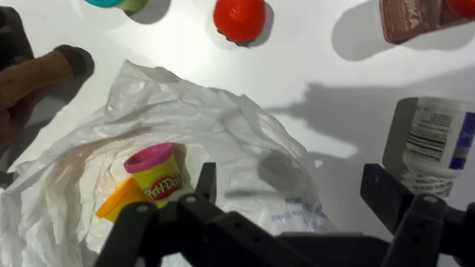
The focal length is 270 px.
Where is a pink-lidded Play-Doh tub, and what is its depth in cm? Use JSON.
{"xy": [150, 166], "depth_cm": 25.4}
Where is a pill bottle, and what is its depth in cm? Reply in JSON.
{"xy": [439, 140], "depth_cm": 24.4}
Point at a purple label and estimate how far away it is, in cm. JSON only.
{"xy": [461, 160], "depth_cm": 24.1}
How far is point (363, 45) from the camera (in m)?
0.261
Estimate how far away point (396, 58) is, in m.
0.262
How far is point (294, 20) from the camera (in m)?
0.260
